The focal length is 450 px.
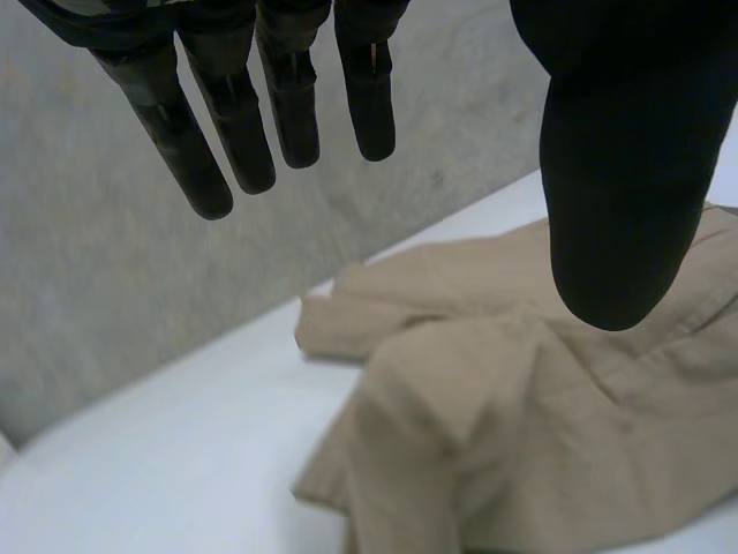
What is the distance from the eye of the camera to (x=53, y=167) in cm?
61.4

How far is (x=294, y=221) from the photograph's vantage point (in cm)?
73.9

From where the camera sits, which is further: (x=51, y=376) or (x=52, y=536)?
(x=51, y=376)

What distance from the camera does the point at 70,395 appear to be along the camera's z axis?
26.37 inches

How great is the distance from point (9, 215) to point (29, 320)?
0.484 ft

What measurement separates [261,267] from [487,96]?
505mm

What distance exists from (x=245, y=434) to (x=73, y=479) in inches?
9.05

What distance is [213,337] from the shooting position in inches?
28.59

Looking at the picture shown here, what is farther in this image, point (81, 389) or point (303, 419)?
point (81, 389)

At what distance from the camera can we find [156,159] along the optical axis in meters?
0.654

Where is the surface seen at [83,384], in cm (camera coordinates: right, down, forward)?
(-43.0, 15.6, 67.4)

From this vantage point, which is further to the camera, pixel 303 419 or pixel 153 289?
pixel 153 289

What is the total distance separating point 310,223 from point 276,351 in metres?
0.230

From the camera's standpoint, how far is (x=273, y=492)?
409 mm

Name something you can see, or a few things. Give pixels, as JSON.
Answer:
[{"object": "cloth", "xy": [519, 417]}]

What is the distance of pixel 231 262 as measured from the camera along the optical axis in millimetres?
716

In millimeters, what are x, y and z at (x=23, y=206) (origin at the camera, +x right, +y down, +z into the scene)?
(-471, -102, 610)

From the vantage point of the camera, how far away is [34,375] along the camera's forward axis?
64.9cm
